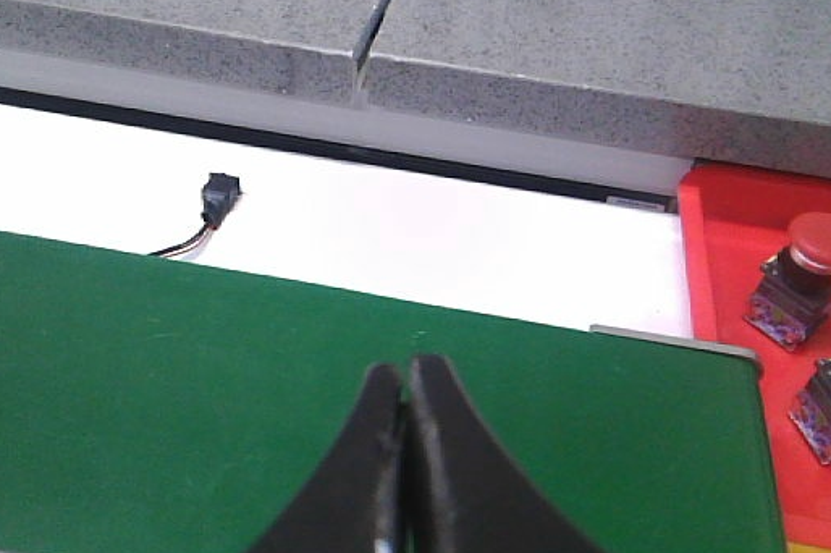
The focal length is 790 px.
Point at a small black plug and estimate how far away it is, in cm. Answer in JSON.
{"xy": [220, 193], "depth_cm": 51.4}
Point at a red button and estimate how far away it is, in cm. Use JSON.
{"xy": [828, 240], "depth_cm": 41.3}
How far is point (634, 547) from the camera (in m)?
0.301
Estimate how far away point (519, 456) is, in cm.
32.5
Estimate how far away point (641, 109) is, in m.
0.478
